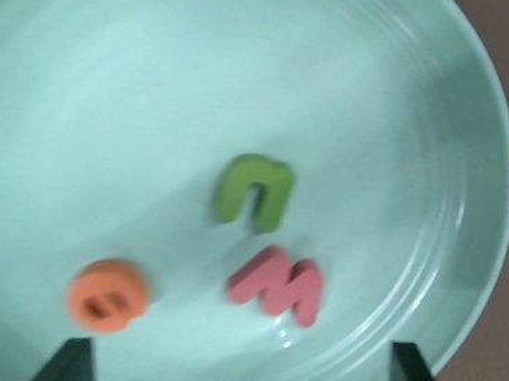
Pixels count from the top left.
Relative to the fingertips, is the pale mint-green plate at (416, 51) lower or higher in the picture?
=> Higher.
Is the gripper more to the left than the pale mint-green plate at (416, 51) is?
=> Yes
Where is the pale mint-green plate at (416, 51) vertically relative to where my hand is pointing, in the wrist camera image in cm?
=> 9.4 centimeters up.
